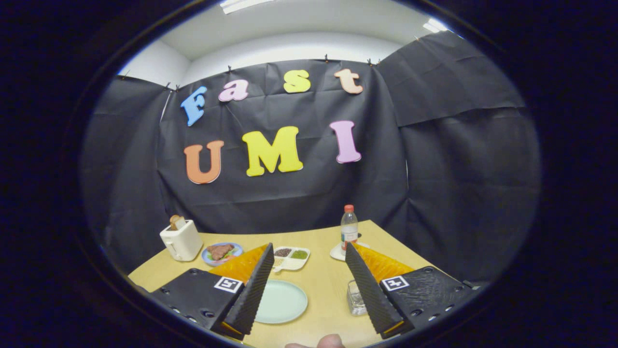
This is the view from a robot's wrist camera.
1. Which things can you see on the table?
A toaster, plates, food, a bottle and a clear container.
2. Is it the surface at (320,187) or the red cap at (349,209) that's closer to the camera?
red cap at (349,209)
3. What is the depth value of the pale wooden worktop at (328,285) (centimetres)? Digits only.
35.0
4. depth of the surface at (199,151)
Report lengths in centimetres. Digits only.
76.9
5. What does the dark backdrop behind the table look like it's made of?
It looks like black fabric.
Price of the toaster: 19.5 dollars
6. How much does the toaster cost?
19.5 dollars
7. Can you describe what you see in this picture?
Through a fisheye view, my two gripper fingers reach over a light table set with a toaster, plates of food and a bottle, in front of dark sheets with colourful letters on them.
